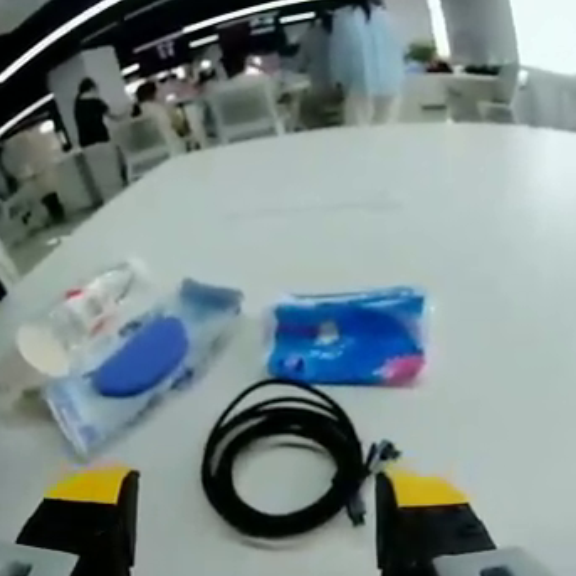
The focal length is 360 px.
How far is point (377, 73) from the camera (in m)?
1.877
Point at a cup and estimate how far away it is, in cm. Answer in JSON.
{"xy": [32, 358], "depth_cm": 28.8}
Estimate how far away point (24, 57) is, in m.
3.199
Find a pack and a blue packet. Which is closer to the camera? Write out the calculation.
Pack: pixel (135, 361), depth ≈ 33.1 cm
Blue packet: pixel (350, 338), depth ≈ 28.8 cm
Comparison: 28.8 < 33.1
Closer to the camera: blue packet
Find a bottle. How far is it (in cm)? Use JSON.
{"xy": [91, 303], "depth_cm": 39.1}
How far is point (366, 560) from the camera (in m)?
0.156
